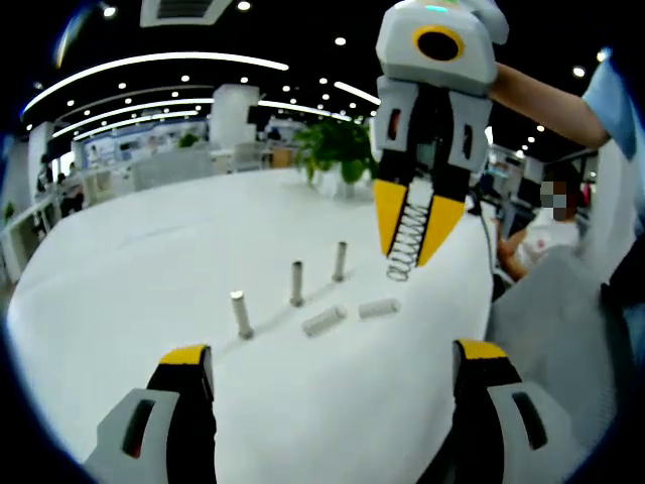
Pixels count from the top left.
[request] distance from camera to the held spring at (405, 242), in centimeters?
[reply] Around 12.6 centimeters
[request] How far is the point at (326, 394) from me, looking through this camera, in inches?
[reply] Around 6.0 inches
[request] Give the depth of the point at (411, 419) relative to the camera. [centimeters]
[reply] Around 12.8 centimeters
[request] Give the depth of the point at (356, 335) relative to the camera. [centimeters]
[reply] Around 21.7 centimeters
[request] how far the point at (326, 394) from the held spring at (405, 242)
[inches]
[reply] Around 5.5 inches
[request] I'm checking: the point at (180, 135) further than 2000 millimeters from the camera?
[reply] Yes
